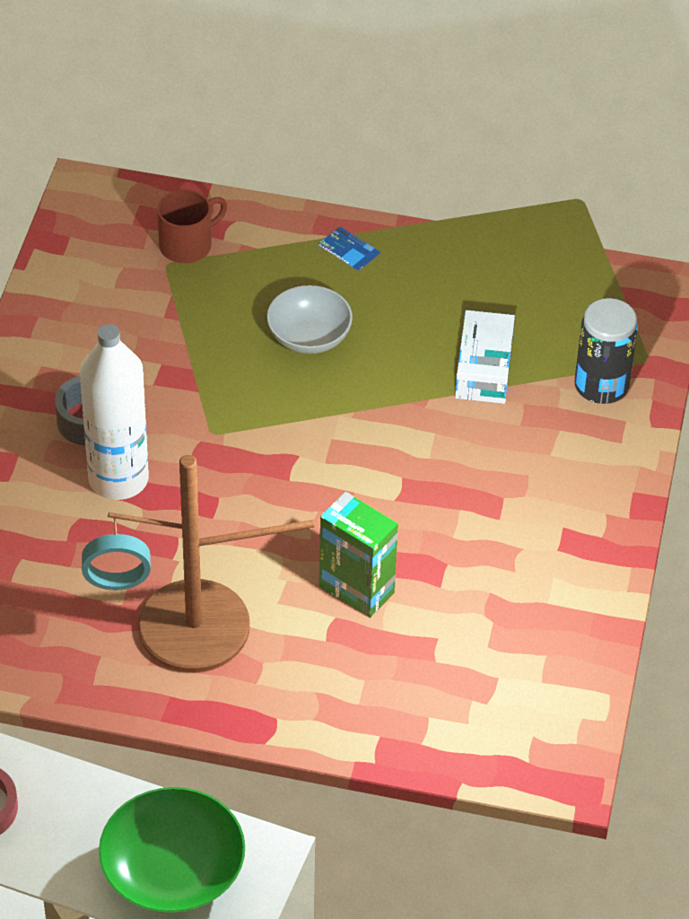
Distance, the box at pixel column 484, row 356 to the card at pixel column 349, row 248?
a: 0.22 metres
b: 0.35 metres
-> b
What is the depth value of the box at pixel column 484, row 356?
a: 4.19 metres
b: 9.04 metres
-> a
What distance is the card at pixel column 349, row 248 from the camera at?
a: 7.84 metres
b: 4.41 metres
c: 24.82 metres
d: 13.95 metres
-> b
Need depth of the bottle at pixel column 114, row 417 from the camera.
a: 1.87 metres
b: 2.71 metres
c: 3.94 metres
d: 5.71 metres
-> c
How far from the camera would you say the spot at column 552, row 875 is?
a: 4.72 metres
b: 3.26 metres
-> a
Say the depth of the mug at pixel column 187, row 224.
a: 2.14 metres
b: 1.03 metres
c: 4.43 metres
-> c
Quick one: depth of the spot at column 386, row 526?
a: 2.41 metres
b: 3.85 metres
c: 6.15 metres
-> b
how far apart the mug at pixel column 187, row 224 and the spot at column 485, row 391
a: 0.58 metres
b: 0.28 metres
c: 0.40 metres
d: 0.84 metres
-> a
